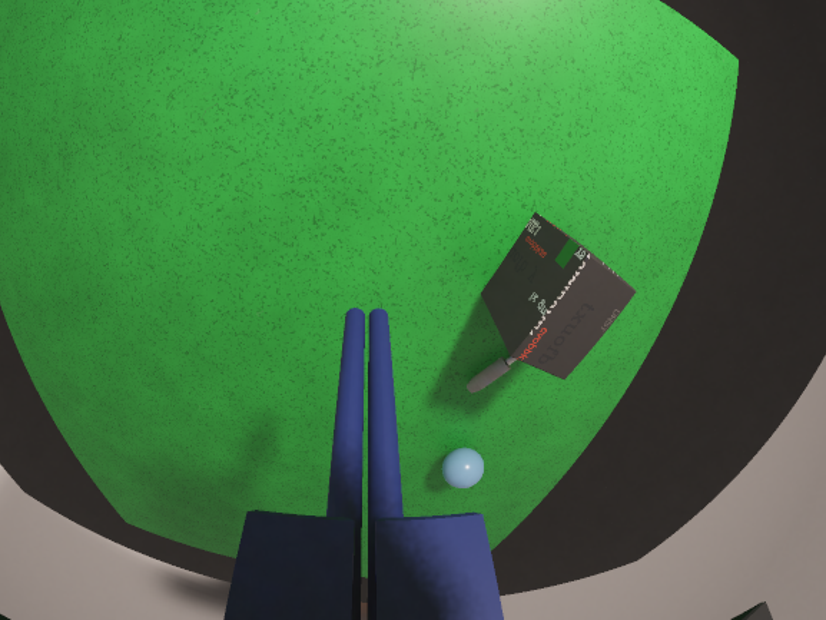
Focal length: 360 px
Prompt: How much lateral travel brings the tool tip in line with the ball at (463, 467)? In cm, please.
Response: 8.3 cm to the right

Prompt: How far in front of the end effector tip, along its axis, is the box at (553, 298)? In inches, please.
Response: 2.0 in

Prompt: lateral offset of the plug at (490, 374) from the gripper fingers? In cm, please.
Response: 9.1 cm to the right

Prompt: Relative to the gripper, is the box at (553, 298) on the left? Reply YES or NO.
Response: NO

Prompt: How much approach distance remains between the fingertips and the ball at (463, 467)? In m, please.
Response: 0.088 m

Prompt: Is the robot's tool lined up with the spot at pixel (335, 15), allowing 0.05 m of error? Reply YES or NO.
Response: NO

